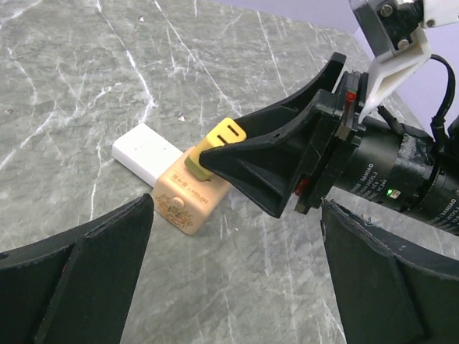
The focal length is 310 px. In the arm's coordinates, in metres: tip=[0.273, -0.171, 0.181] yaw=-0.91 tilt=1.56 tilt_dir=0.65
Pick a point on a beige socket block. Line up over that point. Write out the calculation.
Beige socket block: at (185, 200)
Spot straight below the gripper: (157, 296)
Gap right in the picture ≈ -0.001 m
Gap up in the picture ≈ 0.069 m
Picture right, in the arm's axes = (cos(yaw), sin(yaw)) = (cos(-0.91), sin(-0.91)) = (0.614, -0.790)
Picture up, in the arm's axes = (-sin(yaw), cos(yaw)) = (0.790, 0.614)
Move = gap right × picture right + gap up × picture up = -0.001 × (0.614, -0.790) + 0.069 × (0.790, 0.614) = (0.054, 0.043) m
New position = tip + move = (0.273, -0.171) + (0.054, 0.043) = (0.327, -0.128) m
Distance to move = √(0.054² + 0.043²) = 0.069 m
Already lined up (within 0.02 m)? 0.069 ≥ 0.02, so no
